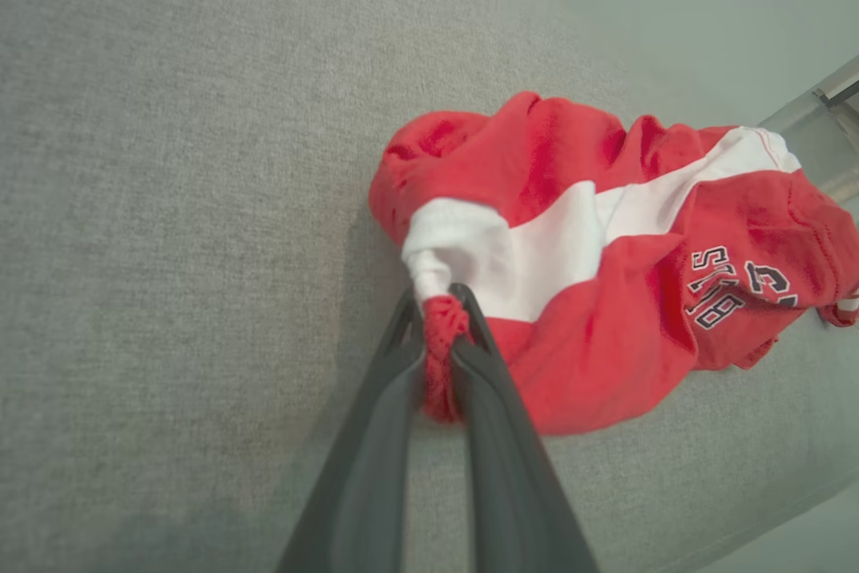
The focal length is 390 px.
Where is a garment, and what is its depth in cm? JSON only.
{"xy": [619, 264], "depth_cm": 14.9}
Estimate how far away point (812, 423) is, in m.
0.27
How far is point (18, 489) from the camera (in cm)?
9.2
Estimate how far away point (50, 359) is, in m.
0.10
